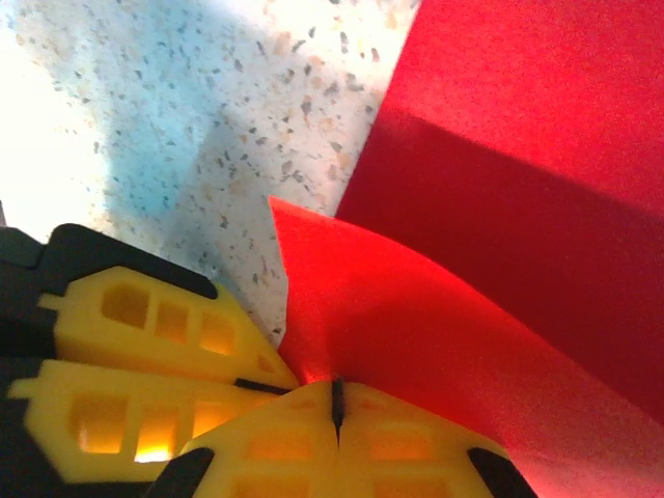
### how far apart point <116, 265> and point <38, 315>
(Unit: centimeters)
Close to 2.0 centimeters.

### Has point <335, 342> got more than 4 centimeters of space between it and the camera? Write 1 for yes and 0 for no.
1

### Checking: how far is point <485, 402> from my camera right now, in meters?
Maybe 0.079 meters.

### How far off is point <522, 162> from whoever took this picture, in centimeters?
6.6 centimeters or so.

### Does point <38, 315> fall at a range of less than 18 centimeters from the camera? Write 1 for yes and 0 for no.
1

